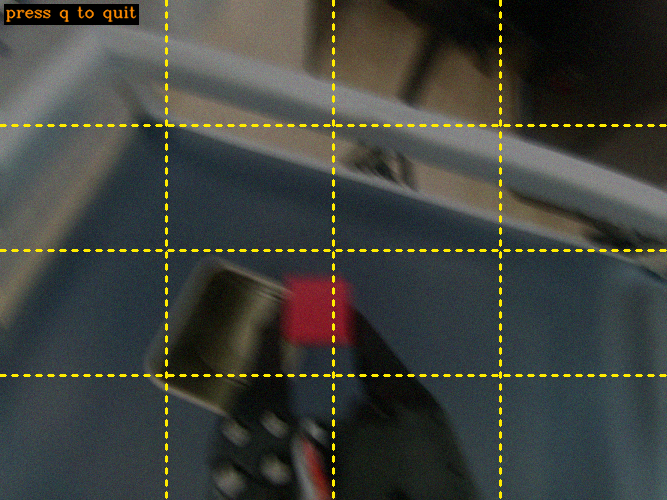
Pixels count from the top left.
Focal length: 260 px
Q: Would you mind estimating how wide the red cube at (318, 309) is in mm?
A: 31 mm
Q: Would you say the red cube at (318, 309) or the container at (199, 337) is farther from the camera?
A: the container
